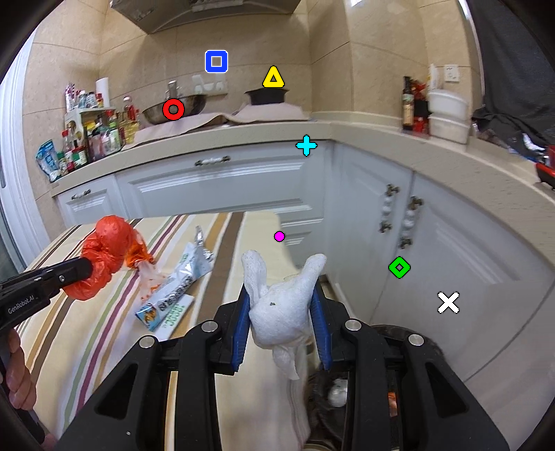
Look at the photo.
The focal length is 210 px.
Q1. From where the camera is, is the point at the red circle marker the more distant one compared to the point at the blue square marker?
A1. nope

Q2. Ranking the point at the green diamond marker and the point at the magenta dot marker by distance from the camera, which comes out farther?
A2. point at the green diamond marker

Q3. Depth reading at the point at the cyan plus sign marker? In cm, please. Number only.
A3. 68.1

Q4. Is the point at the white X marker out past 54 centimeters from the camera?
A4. nope

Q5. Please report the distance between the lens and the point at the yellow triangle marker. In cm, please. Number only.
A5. 97.6

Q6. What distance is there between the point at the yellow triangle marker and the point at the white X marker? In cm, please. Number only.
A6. 127.8

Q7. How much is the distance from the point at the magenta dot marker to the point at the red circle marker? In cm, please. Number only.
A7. 72.2

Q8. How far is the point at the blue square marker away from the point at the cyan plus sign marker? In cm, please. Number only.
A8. 81.1

